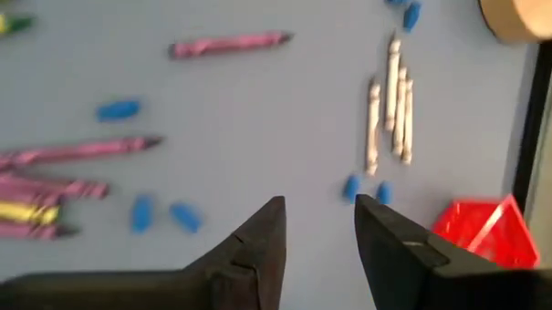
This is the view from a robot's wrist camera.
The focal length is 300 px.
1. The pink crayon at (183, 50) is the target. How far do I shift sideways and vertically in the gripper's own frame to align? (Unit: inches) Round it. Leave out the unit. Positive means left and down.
[+3, -2]
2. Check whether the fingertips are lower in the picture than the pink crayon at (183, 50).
yep
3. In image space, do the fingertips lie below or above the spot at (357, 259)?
above
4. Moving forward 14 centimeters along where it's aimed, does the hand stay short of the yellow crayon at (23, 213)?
nope
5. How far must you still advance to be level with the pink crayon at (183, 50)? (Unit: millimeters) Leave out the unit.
117
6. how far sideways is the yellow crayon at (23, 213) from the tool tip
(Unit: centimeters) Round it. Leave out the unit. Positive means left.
+17
